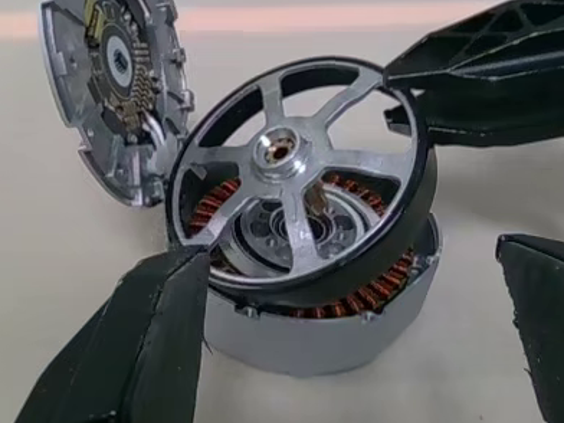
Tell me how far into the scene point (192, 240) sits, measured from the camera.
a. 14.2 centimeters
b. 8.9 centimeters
a

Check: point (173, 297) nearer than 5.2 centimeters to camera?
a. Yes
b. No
b

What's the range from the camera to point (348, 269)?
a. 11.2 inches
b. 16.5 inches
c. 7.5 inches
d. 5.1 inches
d

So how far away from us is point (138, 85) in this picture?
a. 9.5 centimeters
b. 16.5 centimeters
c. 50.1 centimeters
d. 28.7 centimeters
b

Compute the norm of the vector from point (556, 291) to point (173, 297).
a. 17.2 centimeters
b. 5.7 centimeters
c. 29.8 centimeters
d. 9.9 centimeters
b

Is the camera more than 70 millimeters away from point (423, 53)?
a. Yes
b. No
a

